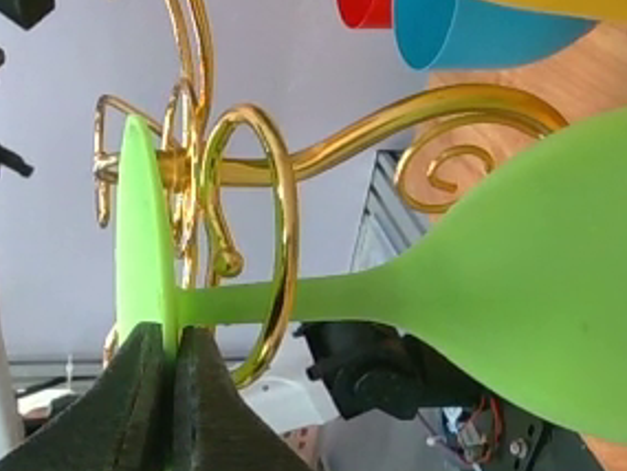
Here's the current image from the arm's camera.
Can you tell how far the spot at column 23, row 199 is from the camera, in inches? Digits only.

34.7

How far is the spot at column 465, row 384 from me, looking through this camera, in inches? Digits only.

27.9

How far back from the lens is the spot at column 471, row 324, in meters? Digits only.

0.165

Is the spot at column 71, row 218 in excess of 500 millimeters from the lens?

yes

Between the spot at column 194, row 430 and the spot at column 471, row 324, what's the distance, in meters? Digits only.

0.082

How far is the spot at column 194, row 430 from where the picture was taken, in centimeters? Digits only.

9.5

